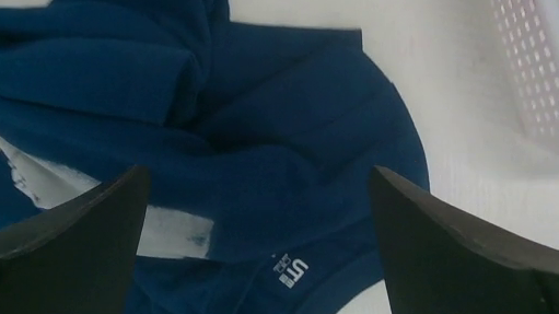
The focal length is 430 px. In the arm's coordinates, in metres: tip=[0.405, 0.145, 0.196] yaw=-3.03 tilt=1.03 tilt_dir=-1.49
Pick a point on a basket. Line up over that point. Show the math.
Basket: at (520, 28)
Spot straight below the gripper: (245, 189)
Offset right in the image ~ 0.194 m
Offset up in the image ~ 0.111 m
Image right, in the arm's axes = (cos(yaw), sin(yaw)) = (cos(-3.03), sin(-3.03)) = (-0.994, -0.111)
Image up, in the arm's axes = (-sin(yaw), cos(yaw)) = (0.111, -0.994)
Move = offset right * image right + offset up * image up = 0.194 * (-0.994, -0.111) + 0.111 * (0.111, -0.994) = (-0.181, -0.132) m
Target = tip + move = (0.405, 0.145) + (-0.181, -0.132) = (0.224, 0.013) m
Length of the move = sqrt((-0.181)**2 + (-0.132)**2) = 0.224 m
Already lined up (within 0.02 m)? 0.224 >= 0.02, so no
